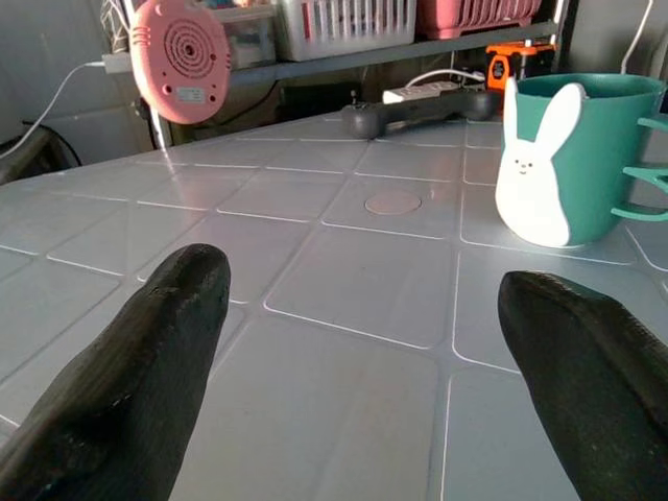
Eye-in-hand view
Answer this for the image: the mug at [569, 157] closer to the camera than the surface at [337, 280]? Return a boolean.
True

Could you tell me how far apart the surface at [163, 293] and the mug at [569, 157] really are? Reply in plain English.
The distance separating the surface at [163, 293] and the mug at [569, 157] is roughly 22.6 centimeters.

Tell me how far into the scene the surface at [174, 100] sits, measured from the camera. Reply in plain English.
Looking through the camera, the surface at [174, 100] is about 52.7 centimeters away.

Compute the norm of the vector from the surface at [174, 100] to the surface at [337, 280]. Reply in plain English.
Straight-line distance, the surface at [174, 100] to the surface at [337, 280]: 39.1 centimeters.

Which is closest to the camera between the surface at [591, 472] and the surface at [255, 204]? Reply in plain English.
From the camera's viewpoint, the closer of the surface at [591, 472] and the surface at [255, 204] is the surface at [591, 472].

What's the distance between the surface at [117, 269] and the surface at [281, 481]? Reply in plain English.
The estimated distance from the surface at [281, 481] to the surface at [117, 269] is 22.1 centimeters.

